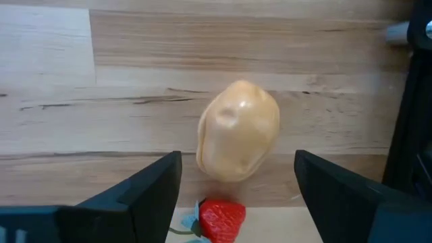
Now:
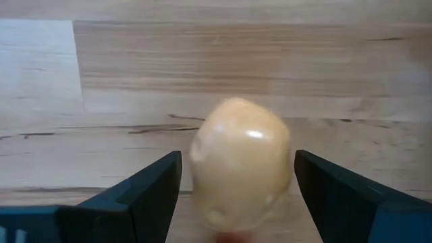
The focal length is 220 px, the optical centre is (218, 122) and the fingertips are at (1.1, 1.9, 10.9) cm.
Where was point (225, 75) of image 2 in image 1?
[212, 56]
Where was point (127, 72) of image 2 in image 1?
[133, 52]
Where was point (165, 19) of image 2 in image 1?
[165, 10]
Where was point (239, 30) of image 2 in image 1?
[225, 21]
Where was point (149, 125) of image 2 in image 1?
[151, 97]
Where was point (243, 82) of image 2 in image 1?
[227, 61]
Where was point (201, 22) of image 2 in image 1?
[195, 14]
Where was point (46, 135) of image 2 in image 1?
[63, 106]
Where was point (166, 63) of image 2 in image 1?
[165, 45]
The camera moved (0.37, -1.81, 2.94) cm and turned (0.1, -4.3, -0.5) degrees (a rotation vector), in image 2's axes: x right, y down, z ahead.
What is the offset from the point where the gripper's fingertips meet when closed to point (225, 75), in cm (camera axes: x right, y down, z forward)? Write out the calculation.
Same point in image 1: (212, 56)
Lens distortion: small
Without the rotation = (212, 56) rotated by (-0.1, 4.3, 0.5) degrees = (229, 56)
Shift in y = 56 - 75 = -19 px
Pixels from centre = 56 - 122 = -66 px
Depth = (focal length * move down - pixels from centre * move ahead) / shift = (220 * (-1.81) - (-66) * 2.94) / (-19) = (-398.2 - (-194.04)) / (-19) = -204.16 / (-19) = 10.7 cm
Right of the camera = (x - centre x) * depth / focal length = (225 - 218) * 10.7 / 220 = 0.3 cm
Down from the camera = (y - centre y) * depth / focal length = (75 - 122) * 10.7 / 220 = -2.3 cm
Offset = (right, down, depth) - fingertips = (0.3, -2.3, 10.7) - (1.1, 1.9, 10.9) = (-0.8, -4.2, -0.2) cm
Between the fingers? no
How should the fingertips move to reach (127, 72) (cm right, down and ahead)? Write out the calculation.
Same point in image 1: (133, 52)
Lens distortion: small
Without the rotation = (133, 52) rotated by (-0.1, 4.3, 0.5) degrees = (152, 54)
Shift in x = 152 - 127 = 25 px
Pixels from centre = 152 - 218 = -66 px
Depth = (focal length * move right - pixels from centre * move ahead) / shift = (220 * 0.37 - (-66) * 2.94) / 25 = (81.4 - (-194.04)) / 25 = 275.44 / 25 = 11.0 cm
Right of the camera = (x - centre x) * depth / focal length = (127 - 218) * 11.0 / 220 = -4.5 cm
Down from the camera = (y - centre y) * depth / focal length = (72 - 122) * 11.0 / 220 = -2.5 cm
Offset = (right, down, depth) - fingertips = (-4.5, -2.5, 11.0) - (1.1, 1.9, 10.9) = (-5.6, -4.4, 0.1) cm
Between the fingers? no
